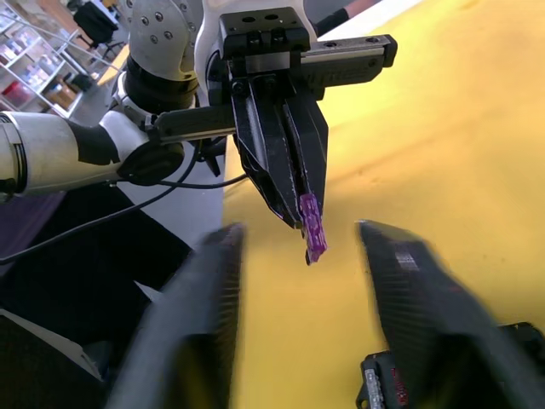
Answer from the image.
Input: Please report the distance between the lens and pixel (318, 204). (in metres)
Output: 0.100 metres
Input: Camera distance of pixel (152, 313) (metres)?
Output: 0.064 metres
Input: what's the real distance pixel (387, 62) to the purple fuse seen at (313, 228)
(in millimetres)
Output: 109 millimetres
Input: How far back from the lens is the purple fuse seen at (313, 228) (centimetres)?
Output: 9.7 centimetres
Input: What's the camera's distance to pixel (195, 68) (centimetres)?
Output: 17.0 centimetres
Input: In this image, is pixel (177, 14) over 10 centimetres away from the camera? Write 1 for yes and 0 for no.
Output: 1
